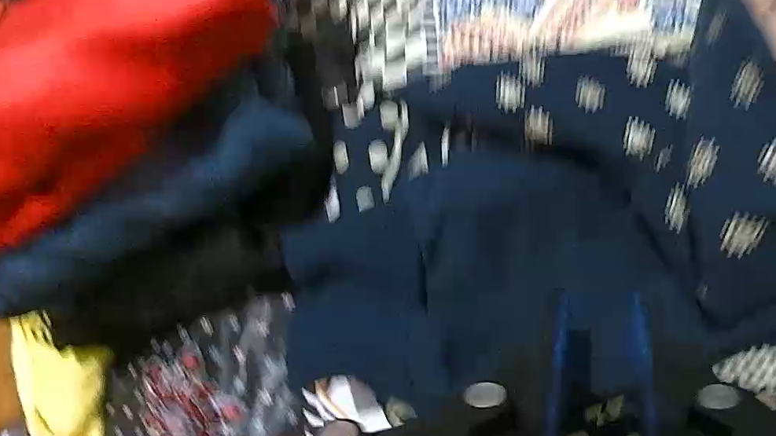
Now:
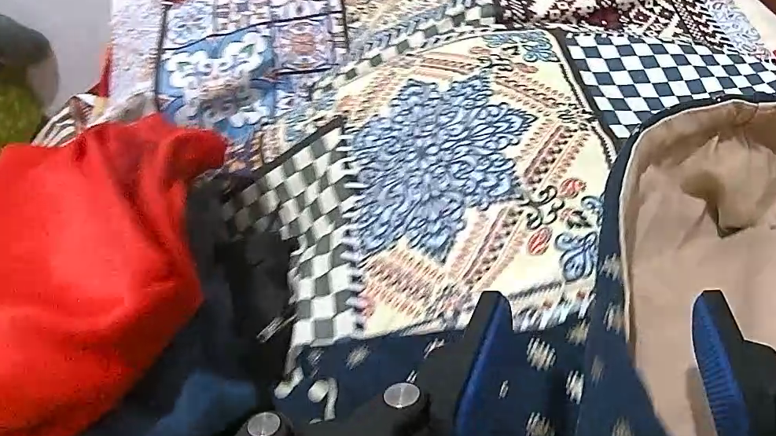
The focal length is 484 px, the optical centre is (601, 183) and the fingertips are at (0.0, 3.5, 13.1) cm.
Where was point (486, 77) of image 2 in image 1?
out of view
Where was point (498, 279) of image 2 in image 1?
[587, 29]
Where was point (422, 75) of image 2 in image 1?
out of view
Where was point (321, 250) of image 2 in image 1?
[395, 29]
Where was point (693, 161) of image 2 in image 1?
out of view
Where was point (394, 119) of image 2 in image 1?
out of view
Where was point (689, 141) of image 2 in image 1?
out of view
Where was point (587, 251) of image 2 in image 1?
[677, 9]
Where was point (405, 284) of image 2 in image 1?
[489, 36]
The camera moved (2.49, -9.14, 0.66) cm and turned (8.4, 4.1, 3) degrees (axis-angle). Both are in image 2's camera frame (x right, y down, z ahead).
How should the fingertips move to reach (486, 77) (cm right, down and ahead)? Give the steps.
Match in image 1: out of view, so can't triangulate
Depth ≈ 31.5 cm
Right of the camera ≈ -7.8 cm
Down from the camera ≈ -7.2 cm
Offset = (right, down, depth) - fingertips = (-7.8, -7.2, 31.5) - (0.0, 3.5, 13.1) = (-7.8, -10.7, 18.4) cm
If I closed now, would that point be between the fingertips? no
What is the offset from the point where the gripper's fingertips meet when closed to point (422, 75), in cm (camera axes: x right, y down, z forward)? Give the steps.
Match in image 1: out of view, so can't triangulate
Depth ≈ 32.2 cm
Right of the camera ≈ -12.7 cm
Down from the camera ≈ -7.8 cm
Offset = (right, down, depth) - fingertips = (-12.7, -7.8, 32.2) - (0.0, 3.5, 13.1) = (-12.7, -11.3, 19.1) cm
If I closed now, would that point be between the fingertips? no
